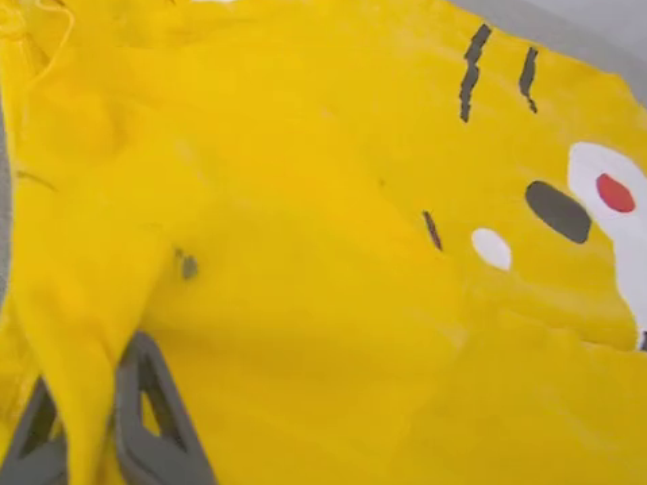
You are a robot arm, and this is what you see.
From the viewpoint of this photo, the spot at pixel (486,384) is 22cm away.
From the viewpoint of this photo, the spot at pixel (73,6) is 19cm away.
From the viewpoint of this photo, the spot at pixel (143,104) is 19cm away.
From the viewpoint of this photo, the spot at pixel (247,156) is 21cm away.
From the viewpoint of this photo, the spot at pixel (449,146) is 28cm away.
From the viewpoint of this photo, the spot at pixel (582,385) is 25cm away.
The camera's distance to the spot at pixel (550,437) comes out to 22cm.
